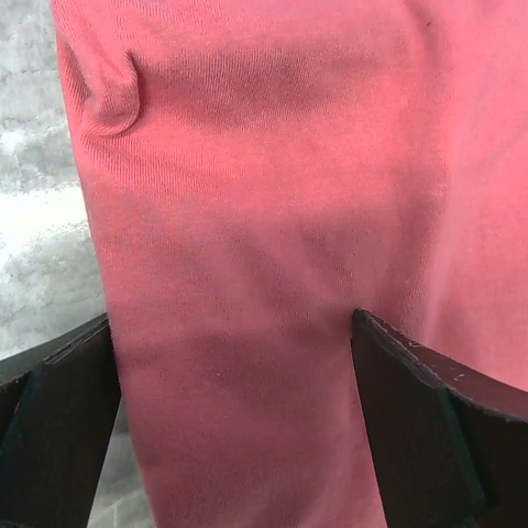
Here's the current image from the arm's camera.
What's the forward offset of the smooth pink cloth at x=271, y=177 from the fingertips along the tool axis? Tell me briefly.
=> About 27 mm, forward only.
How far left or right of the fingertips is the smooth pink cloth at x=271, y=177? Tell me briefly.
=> Something like 10 mm to the right.
